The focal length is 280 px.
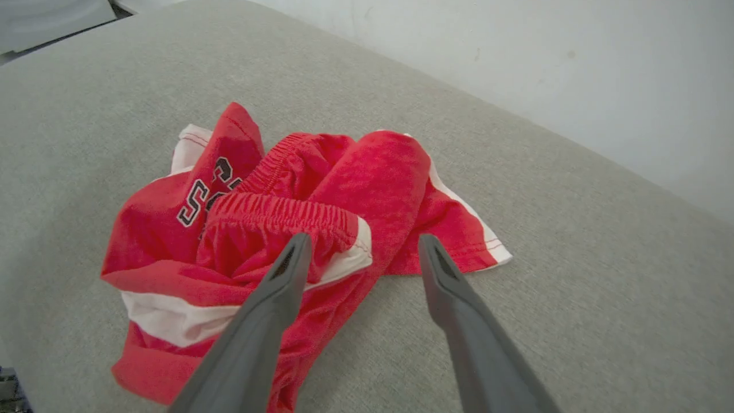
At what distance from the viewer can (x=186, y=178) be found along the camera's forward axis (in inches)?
6.69

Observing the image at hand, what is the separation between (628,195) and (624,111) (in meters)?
0.190

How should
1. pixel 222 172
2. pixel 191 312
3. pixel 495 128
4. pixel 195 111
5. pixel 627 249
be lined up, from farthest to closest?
pixel 495 128 > pixel 195 111 > pixel 627 249 > pixel 222 172 > pixel 191 312

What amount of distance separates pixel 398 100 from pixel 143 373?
0.291 meters

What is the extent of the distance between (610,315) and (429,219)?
0.445 feet

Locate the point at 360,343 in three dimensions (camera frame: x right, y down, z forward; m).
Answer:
(-0.003, 0.079, 0.161)

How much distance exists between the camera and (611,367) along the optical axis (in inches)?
6.40

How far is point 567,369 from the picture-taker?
0.524ft

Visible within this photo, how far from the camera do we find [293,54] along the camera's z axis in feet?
1.108

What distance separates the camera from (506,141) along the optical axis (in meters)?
0.282

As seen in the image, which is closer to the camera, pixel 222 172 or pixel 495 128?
pixel 222 172

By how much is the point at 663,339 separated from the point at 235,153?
312 millimetres

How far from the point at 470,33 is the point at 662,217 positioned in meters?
0.355

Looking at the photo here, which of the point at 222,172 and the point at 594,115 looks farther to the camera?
the point at 594,115

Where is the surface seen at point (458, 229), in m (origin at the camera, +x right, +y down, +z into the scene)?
(0.066, 0.017, 0.200)

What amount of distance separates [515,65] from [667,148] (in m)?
0.233

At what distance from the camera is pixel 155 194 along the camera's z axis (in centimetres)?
15.8

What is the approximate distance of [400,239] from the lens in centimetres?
17.5

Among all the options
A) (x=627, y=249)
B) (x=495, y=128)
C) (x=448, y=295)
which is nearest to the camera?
(x=448, y=295)

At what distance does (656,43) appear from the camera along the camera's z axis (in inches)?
12.06

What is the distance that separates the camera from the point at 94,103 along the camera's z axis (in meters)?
0.260

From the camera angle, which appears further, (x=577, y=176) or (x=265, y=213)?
(x=577, y=176)

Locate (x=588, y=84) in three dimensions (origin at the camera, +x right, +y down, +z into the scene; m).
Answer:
(0.307, -0.166, 0.377)
